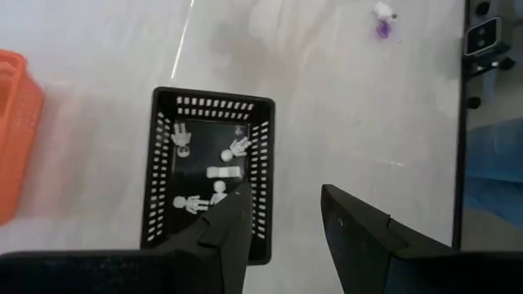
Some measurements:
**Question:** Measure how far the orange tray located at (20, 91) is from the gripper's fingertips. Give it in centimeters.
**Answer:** 23.8 cm.

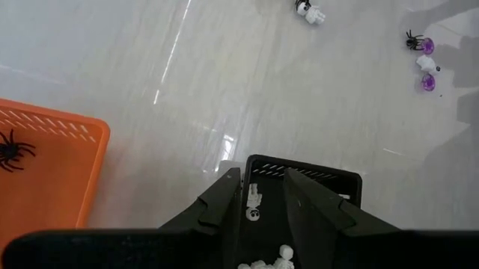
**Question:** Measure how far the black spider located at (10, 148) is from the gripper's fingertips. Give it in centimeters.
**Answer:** 20.6 cm.

